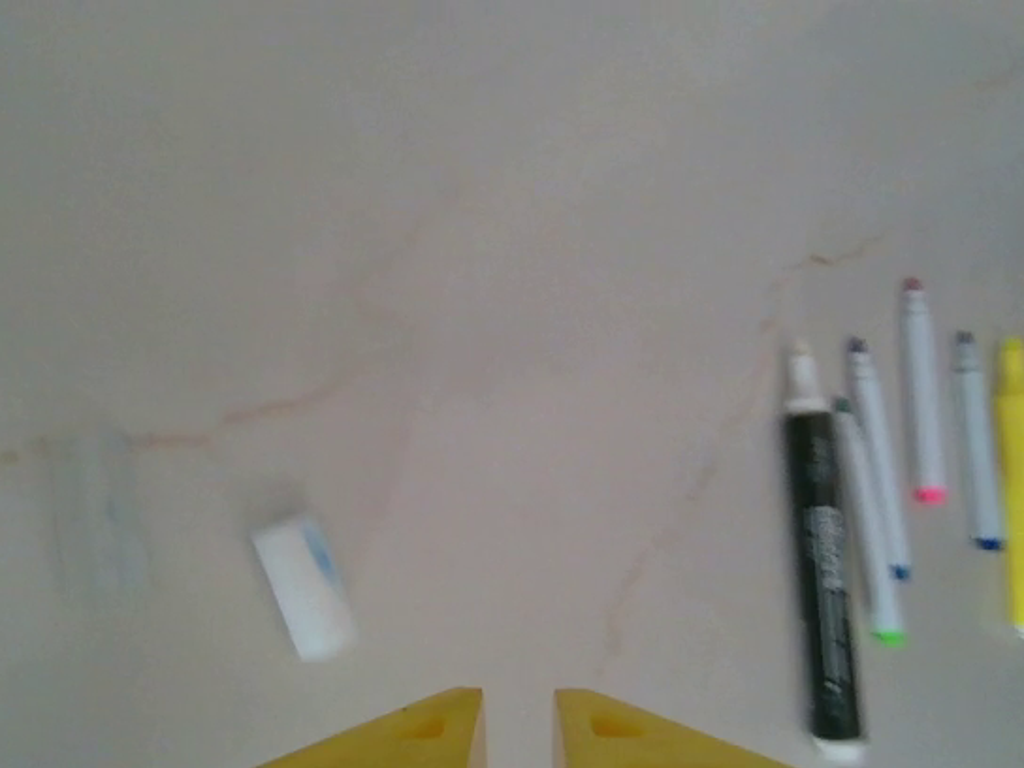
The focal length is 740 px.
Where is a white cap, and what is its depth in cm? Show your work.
Pixel: (292, 550)
Opposite edges: (281, 521), (335, 654)
Size in the image = √((335 - 281)² + (654 - 521)²) = 144 px
Physical size ≈ 3.3 cm
Depth = focal length × physical size / size in the image = 740 × 3.3 / 144 = 17.0 cm
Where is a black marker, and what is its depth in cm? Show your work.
Pixel: (812, 450)
Opposite edges: (801, 343), (839, 761)
Size in the image = √((839 - 801)² + (761 - 343)²) = 420 px
Physical size ≈ 13.9 cm
Depth = focal length × physical size / size in the image = 740 × 13.9 / 420 = 24.5 cm
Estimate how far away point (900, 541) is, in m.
0.260
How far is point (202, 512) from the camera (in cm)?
17.0
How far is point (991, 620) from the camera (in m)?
0.290
